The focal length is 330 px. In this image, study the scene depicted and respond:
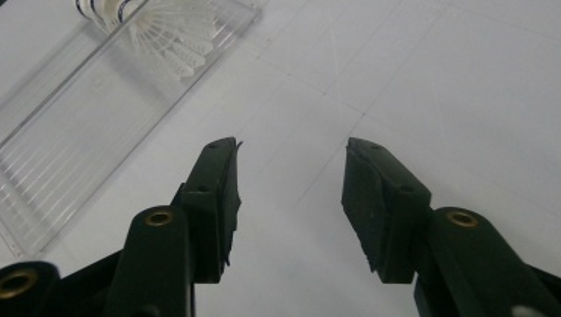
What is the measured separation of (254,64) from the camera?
0.242 metres

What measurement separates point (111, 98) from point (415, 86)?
224 mm

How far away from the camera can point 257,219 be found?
0.197 meters

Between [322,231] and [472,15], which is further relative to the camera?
[472,15]

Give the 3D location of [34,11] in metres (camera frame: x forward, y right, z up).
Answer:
(0.322, -0.253, 0.151)

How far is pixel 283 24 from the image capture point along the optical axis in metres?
0.251

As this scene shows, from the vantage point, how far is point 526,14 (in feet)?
0.709

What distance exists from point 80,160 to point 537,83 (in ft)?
0.999

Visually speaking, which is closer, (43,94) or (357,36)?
(357,36)

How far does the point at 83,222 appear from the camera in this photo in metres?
0.218

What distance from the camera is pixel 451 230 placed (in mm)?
68

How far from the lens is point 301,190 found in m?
0.199

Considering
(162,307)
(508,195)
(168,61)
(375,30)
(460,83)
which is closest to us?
(162,307)

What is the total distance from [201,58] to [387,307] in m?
0.210

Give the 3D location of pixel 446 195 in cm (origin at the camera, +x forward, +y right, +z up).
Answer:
(18.3, 9.0, -2.0)

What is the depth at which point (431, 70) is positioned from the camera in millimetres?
213

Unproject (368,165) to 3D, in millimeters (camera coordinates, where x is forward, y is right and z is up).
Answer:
(91, 24, -2)

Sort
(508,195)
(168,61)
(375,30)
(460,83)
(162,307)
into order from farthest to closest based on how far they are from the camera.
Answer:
(168,61) > (375,30) > (460,83) > (508,195) > (162,307)

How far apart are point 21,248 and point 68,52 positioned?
0.570 ft

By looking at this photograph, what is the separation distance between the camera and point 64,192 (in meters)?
0.229

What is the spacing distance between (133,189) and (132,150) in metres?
0.031

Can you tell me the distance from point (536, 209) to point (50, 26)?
41.0 centimetres
